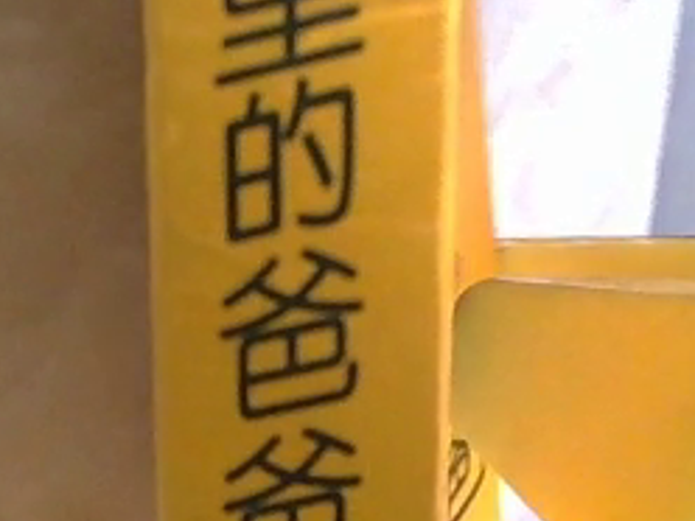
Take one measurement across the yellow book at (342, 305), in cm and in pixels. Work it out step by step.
Actual size: about 1.3 cm
Endpoints: (155, 305), (449, 305)
Size in pixels = 449 - 155 = 294 px
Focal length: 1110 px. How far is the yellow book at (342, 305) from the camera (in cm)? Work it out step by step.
Distance = focal length * actual size / size in pixels = 1110 * 1.3 / 294 = 4.9 cm
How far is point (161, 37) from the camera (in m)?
0.047
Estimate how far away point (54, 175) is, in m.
0.143
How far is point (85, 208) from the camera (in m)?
0.150
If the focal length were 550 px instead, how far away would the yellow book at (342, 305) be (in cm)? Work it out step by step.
Distance = focal length * actual size / size in pixels = 550 * 1.3 / 294 = 2.4 cm
